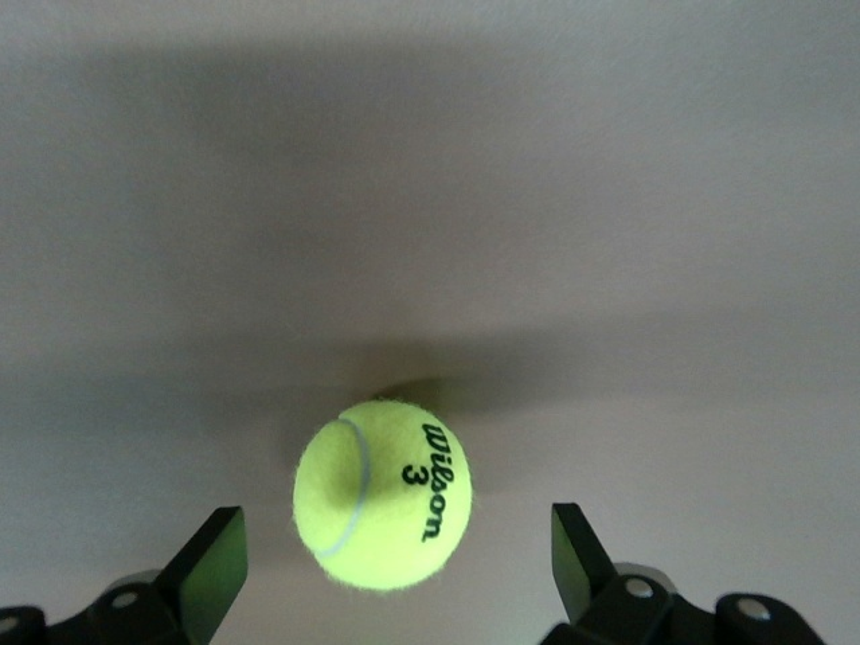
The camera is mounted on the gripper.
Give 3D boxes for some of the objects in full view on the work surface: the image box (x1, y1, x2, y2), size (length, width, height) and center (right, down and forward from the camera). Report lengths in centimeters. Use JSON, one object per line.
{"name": "yellow tennis ball", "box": [293, 400, 472, 591], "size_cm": [6.1, 4.9, 6.1], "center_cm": [-1.7, 5.7, 19.4]}

